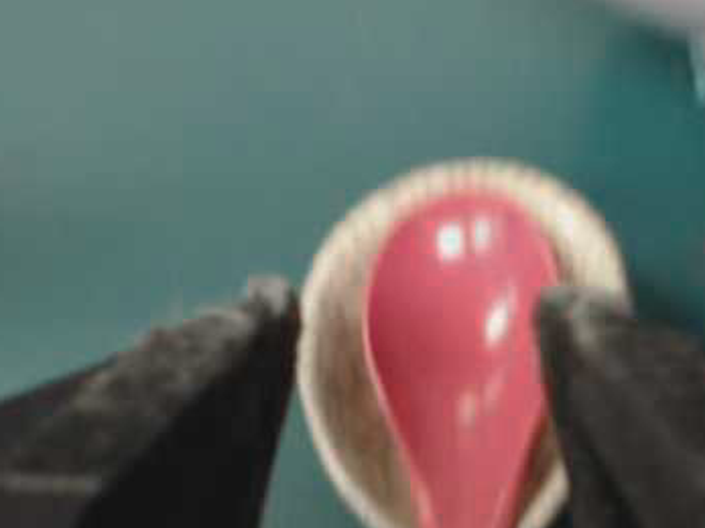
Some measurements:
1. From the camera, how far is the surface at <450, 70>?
13.1 in.
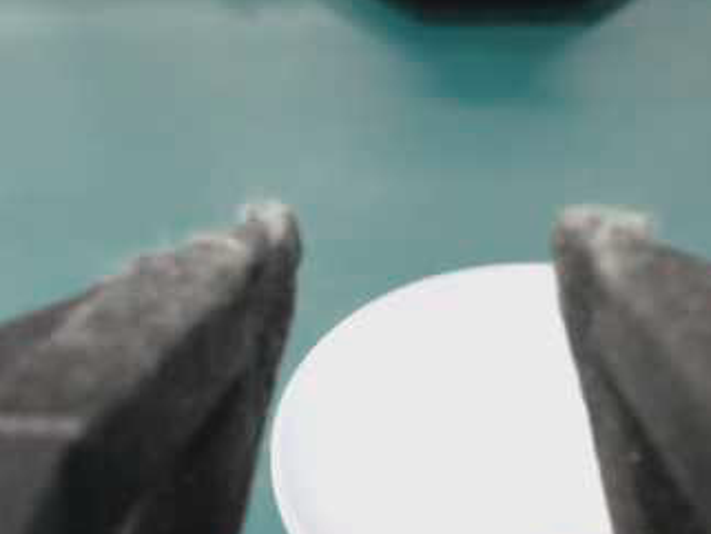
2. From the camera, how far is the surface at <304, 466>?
16.9 in.
